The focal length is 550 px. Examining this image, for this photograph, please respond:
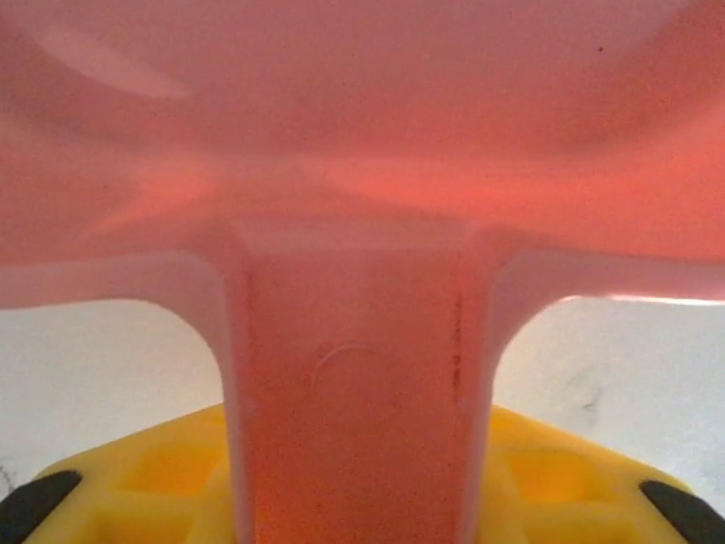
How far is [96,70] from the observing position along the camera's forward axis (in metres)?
0.08

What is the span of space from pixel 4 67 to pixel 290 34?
1.65 inches

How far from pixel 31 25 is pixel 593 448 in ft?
0.32

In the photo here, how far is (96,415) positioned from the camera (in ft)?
0.33

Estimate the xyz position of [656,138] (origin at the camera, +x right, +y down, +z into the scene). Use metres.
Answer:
(0.043, -0.020, 0.079)

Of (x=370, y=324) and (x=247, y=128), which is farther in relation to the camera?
(x=247, y=128)

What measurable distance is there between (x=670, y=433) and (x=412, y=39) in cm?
9.2

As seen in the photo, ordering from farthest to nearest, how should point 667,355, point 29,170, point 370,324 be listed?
point 667,355, point 29,170, point 370,324

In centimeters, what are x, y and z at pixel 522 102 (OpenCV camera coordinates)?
(2.3, -2.5, 7.9)

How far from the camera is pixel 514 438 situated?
0.240ft

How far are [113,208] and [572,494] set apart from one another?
7.1 cm

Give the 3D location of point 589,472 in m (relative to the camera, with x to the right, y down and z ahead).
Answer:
(0.028, 0.025, 0.068)

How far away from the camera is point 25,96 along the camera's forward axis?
0.08 metres

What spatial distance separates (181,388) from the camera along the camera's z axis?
9.9cm

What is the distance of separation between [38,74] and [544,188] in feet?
0.25

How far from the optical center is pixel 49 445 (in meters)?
0.10

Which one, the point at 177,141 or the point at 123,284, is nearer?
the point at 123,284

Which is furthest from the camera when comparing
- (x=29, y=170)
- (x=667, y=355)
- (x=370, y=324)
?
(x=667, y=355)

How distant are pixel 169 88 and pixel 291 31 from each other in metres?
0.02

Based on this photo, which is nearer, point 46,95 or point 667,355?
point 46,95

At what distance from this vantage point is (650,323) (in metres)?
0.10

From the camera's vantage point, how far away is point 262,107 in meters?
0.08

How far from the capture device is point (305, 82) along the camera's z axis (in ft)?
0.25
